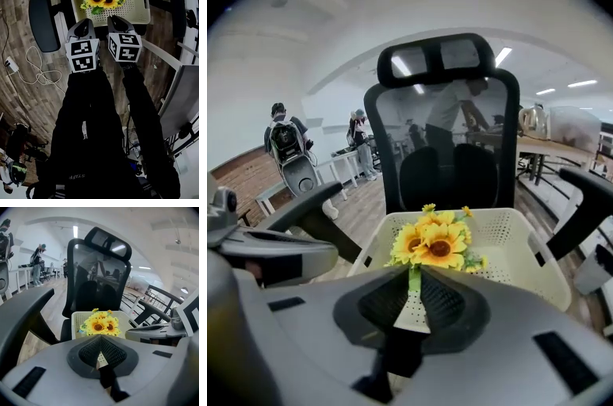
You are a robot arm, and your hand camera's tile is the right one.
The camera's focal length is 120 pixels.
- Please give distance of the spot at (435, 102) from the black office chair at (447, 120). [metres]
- 0.071 m
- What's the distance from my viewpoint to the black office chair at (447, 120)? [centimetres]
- 31.9 cm
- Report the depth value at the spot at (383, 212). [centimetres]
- 153.8 cm
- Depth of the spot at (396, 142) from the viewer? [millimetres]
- 376 mm
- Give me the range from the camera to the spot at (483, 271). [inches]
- 10.7 in
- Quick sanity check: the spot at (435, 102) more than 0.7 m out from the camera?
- no
